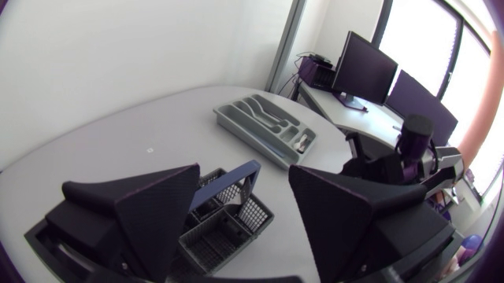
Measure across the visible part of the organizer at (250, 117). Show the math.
Real size ~ 35.7 cm
Edge pixels: (230, 102), (305, 154)
Size in pixels = sqrt((305 - 230)**2 + (154 - 102)**2) = 91 px
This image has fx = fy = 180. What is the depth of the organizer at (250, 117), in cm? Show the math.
Distance from the camera = focal length * real size / size in pixels = 180 * 35.7 / 91 = 70.6 cm
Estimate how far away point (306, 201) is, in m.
0.082
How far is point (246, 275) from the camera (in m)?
0.278
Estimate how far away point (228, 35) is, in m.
0.852
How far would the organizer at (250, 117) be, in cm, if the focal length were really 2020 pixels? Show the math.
Distance from the camera = focal length * real size / size in pixels = 2020 * 35.7 / 91 = 792.5 cm
